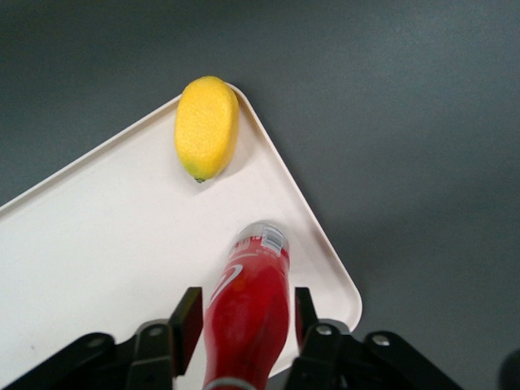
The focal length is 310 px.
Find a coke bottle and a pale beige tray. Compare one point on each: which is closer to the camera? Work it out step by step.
Coke bottle: pixel (253, 280), depth ≈ 15.1 cm
Pale beige tray: pixel (105, 244), depth ≈ 29.4 cm
Comparison: 15.1 < 29.4
Closer: coke bottle
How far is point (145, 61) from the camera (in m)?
0.285
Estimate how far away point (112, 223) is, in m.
0.293
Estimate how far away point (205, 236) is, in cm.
29.2
